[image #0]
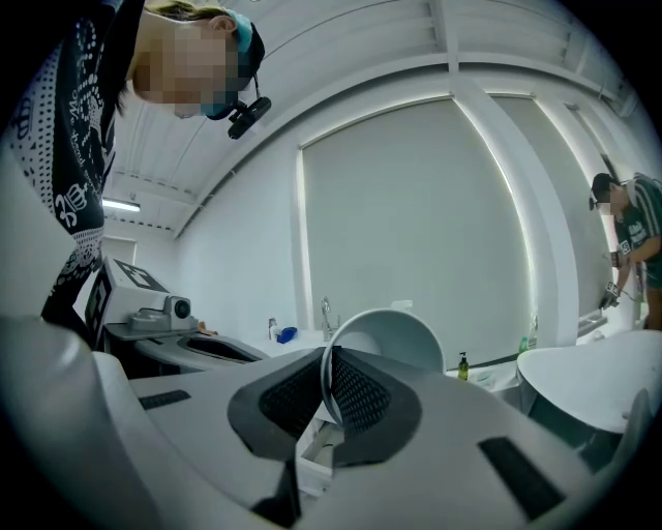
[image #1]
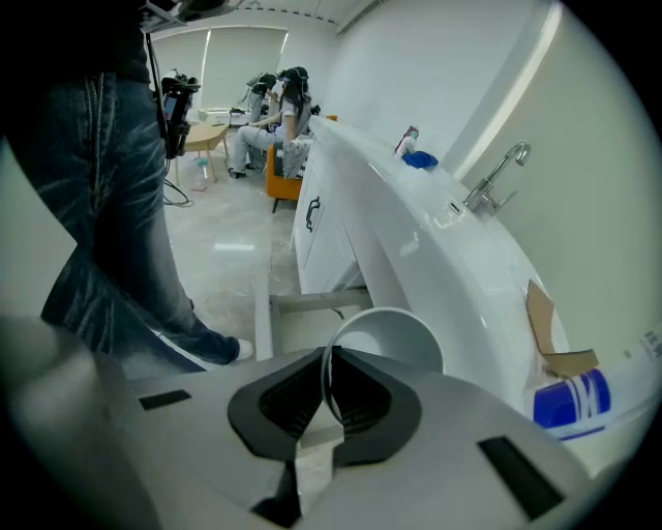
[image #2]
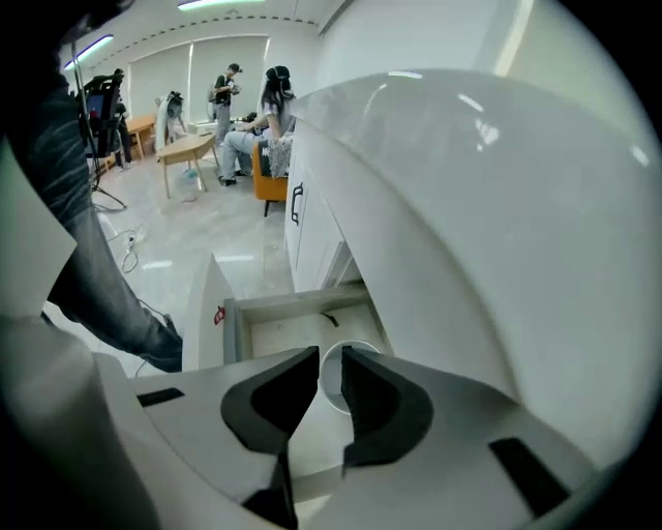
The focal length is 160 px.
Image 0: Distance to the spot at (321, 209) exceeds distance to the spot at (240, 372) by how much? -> 117.5 cm
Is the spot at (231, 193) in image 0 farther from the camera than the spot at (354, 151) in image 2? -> yes
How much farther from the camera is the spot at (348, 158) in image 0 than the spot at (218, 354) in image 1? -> 69.6 cm
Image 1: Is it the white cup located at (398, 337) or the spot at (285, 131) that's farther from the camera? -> the spot at (285, 131)
